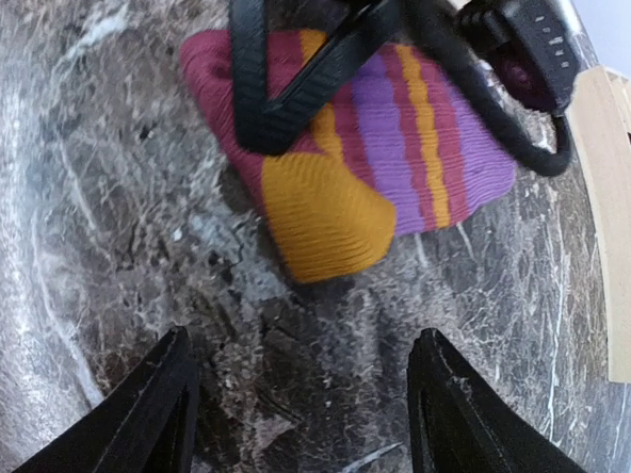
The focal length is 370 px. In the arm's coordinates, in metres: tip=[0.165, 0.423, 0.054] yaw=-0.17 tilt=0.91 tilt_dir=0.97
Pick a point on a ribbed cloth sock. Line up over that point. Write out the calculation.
Ribbed cloth sock: pixel (397, 158)
Going straight down, the gripper lands at: (244, 330)
Gap right in the picture ≈ 0.056 m
Gap up in the picture ≈ 0.064 m
Picture right, in the arm's axes = (cos(yaw), sin(yaw)) = (cos(-0.17), sin(-0.17)) = (0.986, -0.169)
Picture up, in the arm's axes = (-sin(yaw), cos(yaw)) = (0.169, 0.986)
Move = gap right × picture right + gap up × picture up = 0.056 × (0.986, -0.169) + 0.064 × (0.169, 0.986) = (0.066, 0.054) m
New position = tip + move = (0.165, 0.423) + (0.066, 0.054) = (0.231, 0.477) m
Length of the move = √(0.066² + 0.054²) = 0.085 m
Already lined up (within 0.02 m)? 0.085 ≥ 0.02, so no
